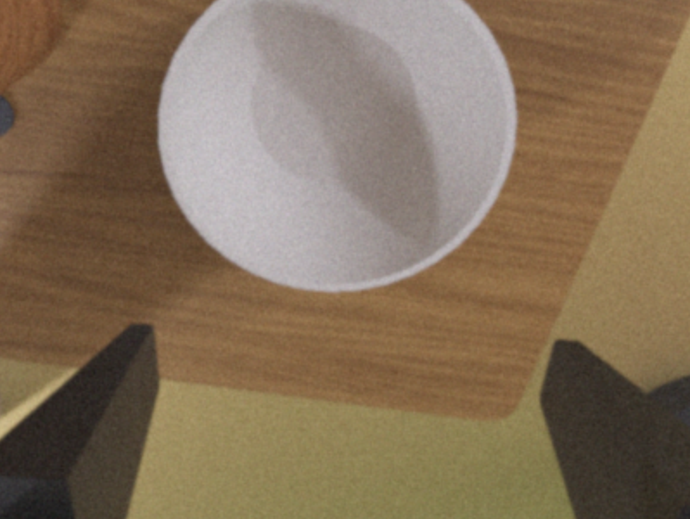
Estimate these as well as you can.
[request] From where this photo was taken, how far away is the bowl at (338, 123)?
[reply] 24.5 cm
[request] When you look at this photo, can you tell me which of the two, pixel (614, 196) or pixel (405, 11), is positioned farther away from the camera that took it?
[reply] pixel (614, 196)
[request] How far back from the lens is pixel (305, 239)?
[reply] 25.2 cm
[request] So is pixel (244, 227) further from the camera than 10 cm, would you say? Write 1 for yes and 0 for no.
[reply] 1
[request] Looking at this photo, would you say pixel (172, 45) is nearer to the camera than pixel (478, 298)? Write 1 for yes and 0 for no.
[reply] 1
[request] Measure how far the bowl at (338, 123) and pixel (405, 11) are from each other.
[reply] 5.1 cm
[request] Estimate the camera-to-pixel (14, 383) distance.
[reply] 31.6 cm
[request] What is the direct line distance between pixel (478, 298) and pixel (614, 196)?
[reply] 7.3 cm
